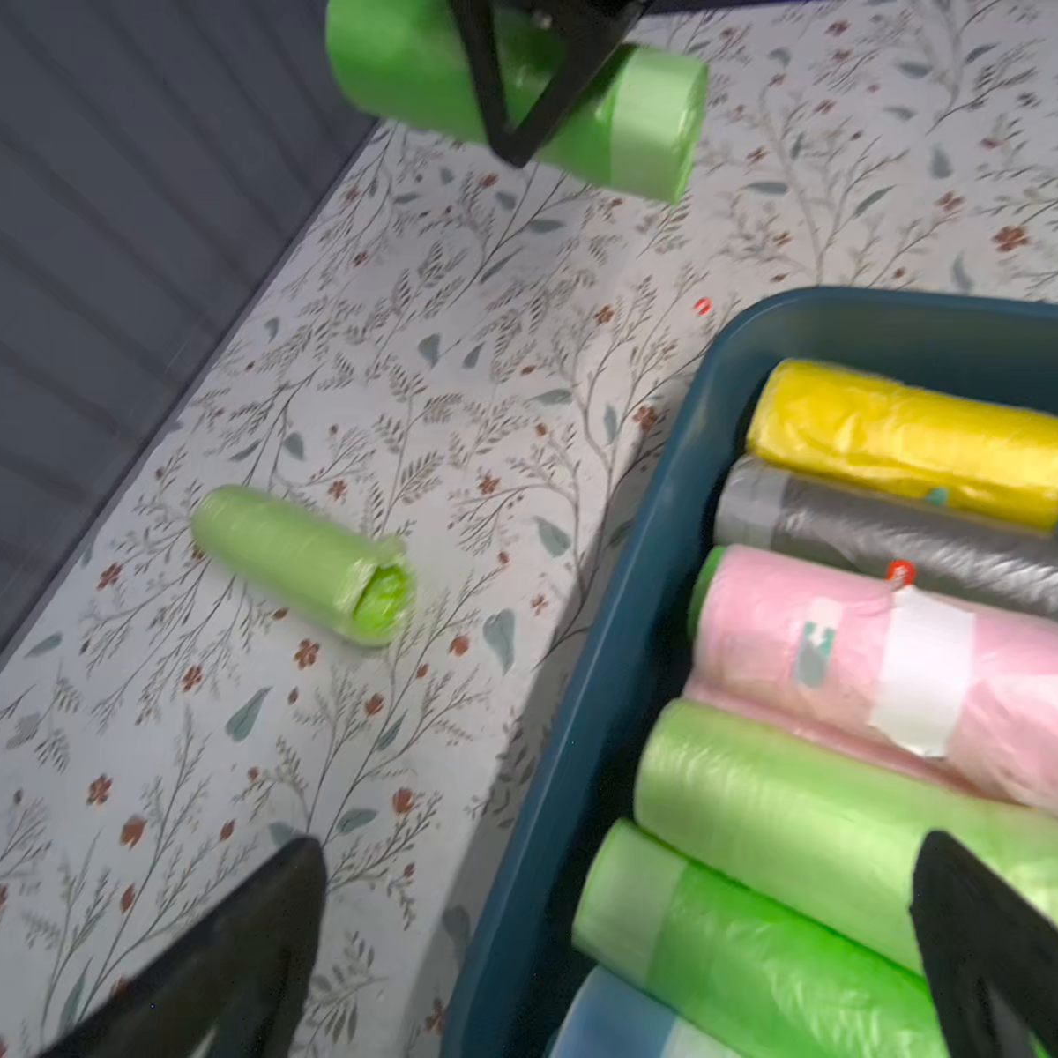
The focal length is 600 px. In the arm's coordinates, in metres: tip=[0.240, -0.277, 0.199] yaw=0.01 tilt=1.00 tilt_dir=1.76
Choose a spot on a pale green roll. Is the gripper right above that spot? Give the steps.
Pale green roll: pixel (793, 817)
Spot straight below the gripper: (707, 870)
Offset right in the image ≈ 0.029 m
Offset up in the image ≈ 0.013 m
Image right, in the arm's axes = (cos(yaw), sin(yaw)) = (cos(0.01), sin(0.01)) = (1.000, 0.010)
Image up, in the arm's axes = (-sin(yaw), cos(yaw)) = (-0.010, 1.000)
Move = offset right · image right + offset up · image up = 0.029 · (1.000, 0.010) + 0.013 · (-0.010, 1.000) = (0.029, 0.013) m
Goal = tip + move = (0.240, -0.277) + (0.029, 0.013) = (0.269, -0.264) m
Distance to move = √(0.029² + 0.013²) = 0.032 m
Lined up (within 0.02 m)? 0.032 ≥ 0.02, so no
